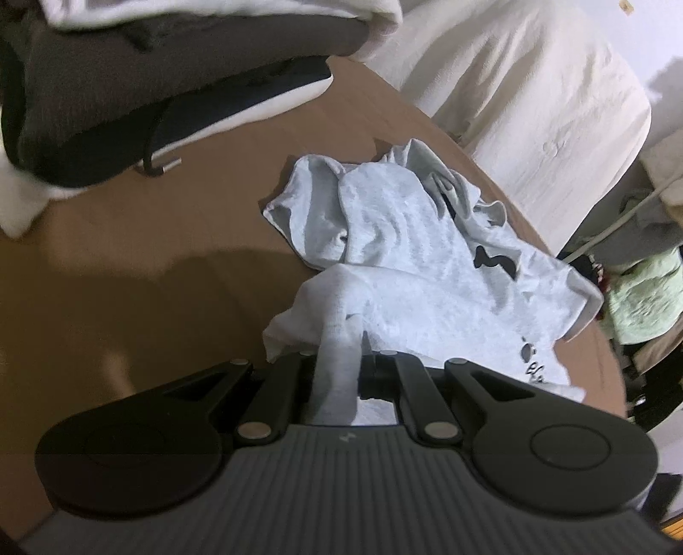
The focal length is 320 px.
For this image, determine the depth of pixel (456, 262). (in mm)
Pixel (456, 262) is at a depth of 321 millimetres.
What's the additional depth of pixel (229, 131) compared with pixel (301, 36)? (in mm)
Pixel (229, 131) sits deeper in the scene than pixel (301, 36), by 56 millimetres.
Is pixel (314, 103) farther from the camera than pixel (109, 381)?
yes
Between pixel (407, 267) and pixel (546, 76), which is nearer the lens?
Measured from the camera, the closer of pixel (546, 76) and pixel (407, 267) is pixel (407, 267).
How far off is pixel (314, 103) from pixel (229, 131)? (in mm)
Pixel (314, 103) lies at a distance from pixel (229, 131) of about 163 millimetres.
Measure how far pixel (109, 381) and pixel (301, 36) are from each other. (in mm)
Measured point to point, pixel (109, 381) and pixel (301, 36) are 288 millimetres apart.
